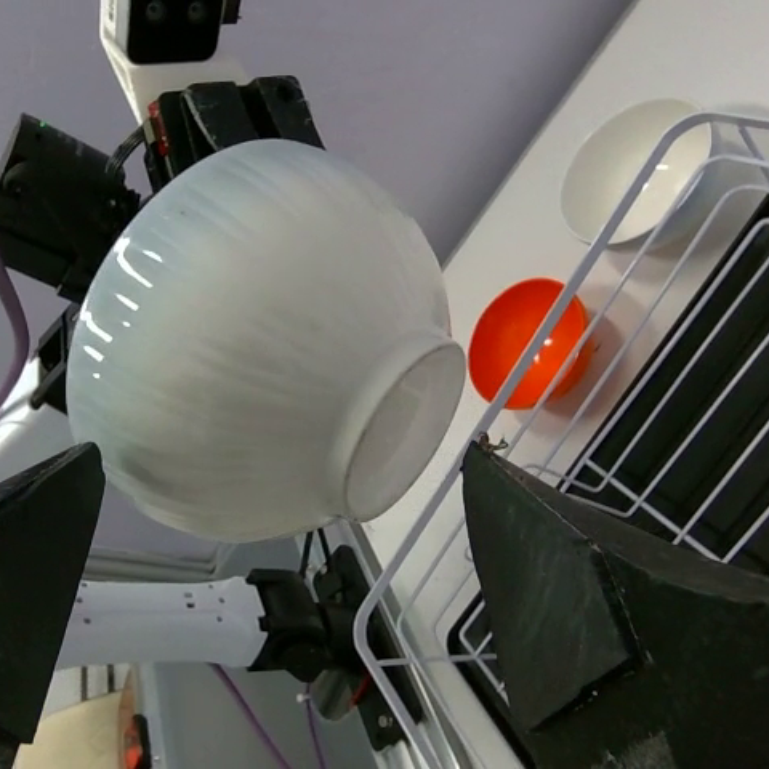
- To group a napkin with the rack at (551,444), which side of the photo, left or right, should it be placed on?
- Right.
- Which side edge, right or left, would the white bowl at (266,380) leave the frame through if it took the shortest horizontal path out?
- Left.
